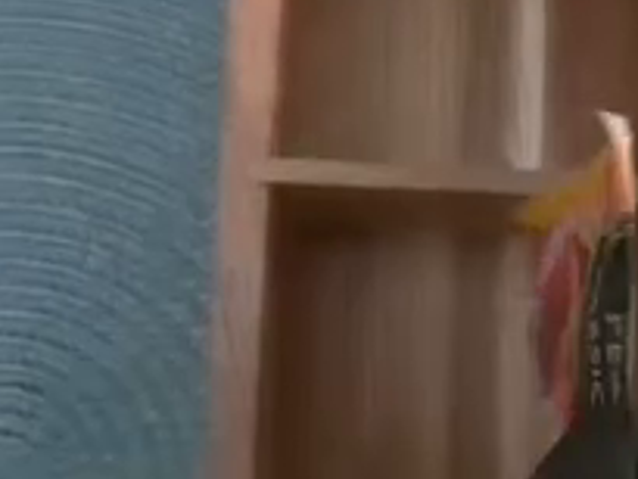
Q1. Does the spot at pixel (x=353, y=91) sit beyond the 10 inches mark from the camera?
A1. No.

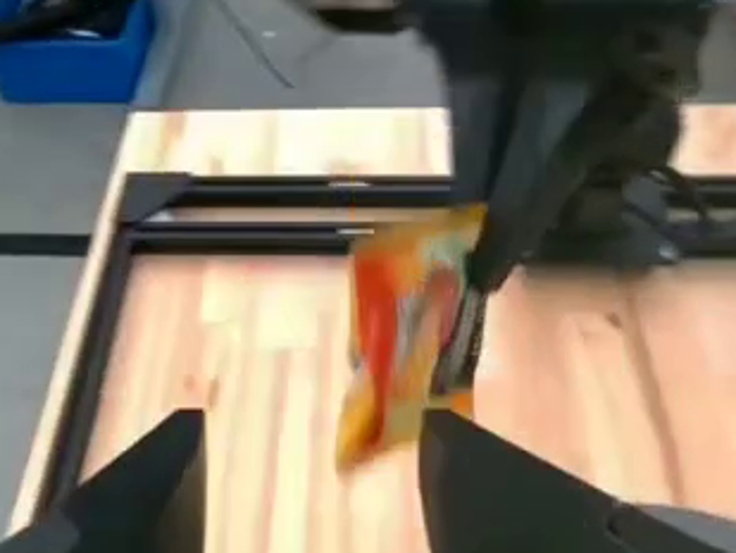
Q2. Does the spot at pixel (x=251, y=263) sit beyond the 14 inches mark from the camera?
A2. Yes.

